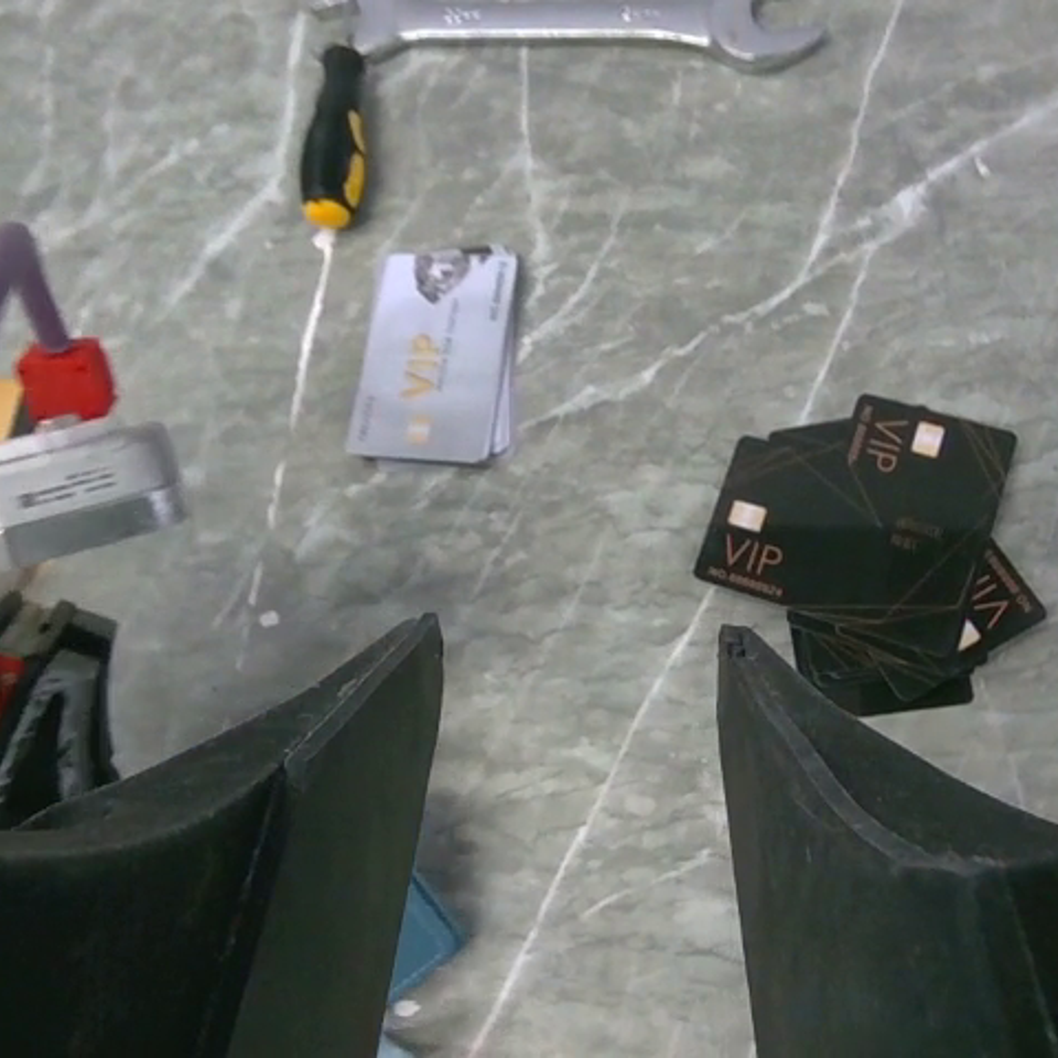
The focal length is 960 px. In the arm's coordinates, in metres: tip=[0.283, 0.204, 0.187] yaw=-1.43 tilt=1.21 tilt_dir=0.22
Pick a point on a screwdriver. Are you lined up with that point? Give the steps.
Screwdriver: pixel (333, 146)
Where the gripper would land if it went straight down: (705, 752)
Offset right in the picture ≈ -0.139 m
Offset up in the picture ≈ 0.238 m
Picture right, in the arm's axes = (cos(yaw), sin(yaw)) = (cos(-1.43), sin(-1.43)) = (0.140, -0.990)
Picture up, in the arm's axes = (-sin(yaw), cos(yaw)) = (0.990, 0.140)
Move = offset right · picture right + offset up · picture up = -0.139 · (0.140, -0.990) + 0.238 · (0.990, 0.140) = (0.216, 0.171) m
Target = tip + move = (0.283, 0.204) + (0.216, 0.171) = (0.499, 0.375) m
Length of the move = √(0.216² + 0.171²) = 0.275 m
Lined up (within 0.02 m)? 0.275 ≥ 0.02, so no
